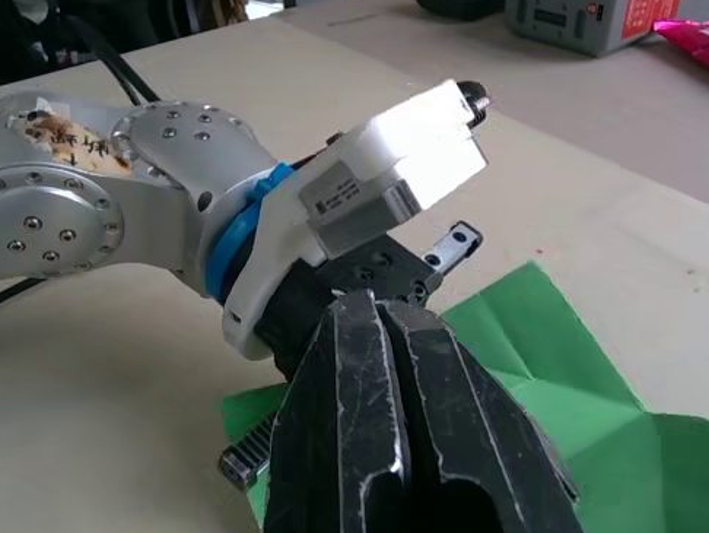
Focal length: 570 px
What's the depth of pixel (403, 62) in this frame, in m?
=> The camera is 0.506 m from pixel (403, 62).
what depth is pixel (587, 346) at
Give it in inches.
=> Roughly 9.0 in from the viewpoint.
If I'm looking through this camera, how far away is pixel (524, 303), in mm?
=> About 246 mm.
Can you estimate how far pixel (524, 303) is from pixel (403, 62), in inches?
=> roughly 12.9 in
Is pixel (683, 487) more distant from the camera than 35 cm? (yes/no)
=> No.
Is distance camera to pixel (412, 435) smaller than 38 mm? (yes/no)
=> No.
